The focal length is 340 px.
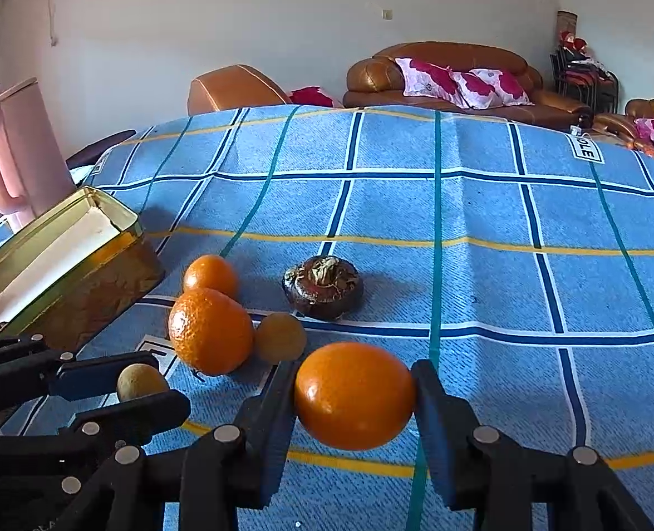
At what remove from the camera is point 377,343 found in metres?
0.17

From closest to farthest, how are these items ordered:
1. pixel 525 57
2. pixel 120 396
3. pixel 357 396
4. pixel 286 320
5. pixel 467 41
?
pixel 357 396 < pixel 120 396 < pixel 286 320 < pixel 467 41 < pixel 525 57

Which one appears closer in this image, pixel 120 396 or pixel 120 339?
pixel 120 396

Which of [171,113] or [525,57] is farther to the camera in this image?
[525,57]

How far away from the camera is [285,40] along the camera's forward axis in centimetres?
210.7

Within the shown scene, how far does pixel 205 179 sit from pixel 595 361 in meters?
0.36

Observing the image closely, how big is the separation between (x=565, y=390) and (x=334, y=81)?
2743mm

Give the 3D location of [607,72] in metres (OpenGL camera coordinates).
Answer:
(2.886, 2.113, -2.246)

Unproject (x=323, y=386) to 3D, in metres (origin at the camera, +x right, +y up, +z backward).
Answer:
(-0.001, -0.035, -0.096)

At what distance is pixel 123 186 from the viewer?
1.246 ft

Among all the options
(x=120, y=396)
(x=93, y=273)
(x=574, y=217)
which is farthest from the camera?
(x=574, y=217)

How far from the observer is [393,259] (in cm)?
22.7

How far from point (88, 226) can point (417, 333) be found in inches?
14.13

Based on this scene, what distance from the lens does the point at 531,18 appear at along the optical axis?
2482mm

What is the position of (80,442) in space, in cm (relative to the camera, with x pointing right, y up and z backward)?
(-8.6, -5.8, -8.2)

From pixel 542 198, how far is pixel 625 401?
0.18 meters

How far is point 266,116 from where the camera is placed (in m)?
0.36

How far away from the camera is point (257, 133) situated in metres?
0.35

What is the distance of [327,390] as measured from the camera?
0.09 metres

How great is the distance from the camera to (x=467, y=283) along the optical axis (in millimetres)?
195

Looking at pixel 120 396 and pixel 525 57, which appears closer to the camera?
pixel 120 396

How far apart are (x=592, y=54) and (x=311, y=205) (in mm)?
4336

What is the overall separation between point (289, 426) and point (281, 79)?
8.657ft
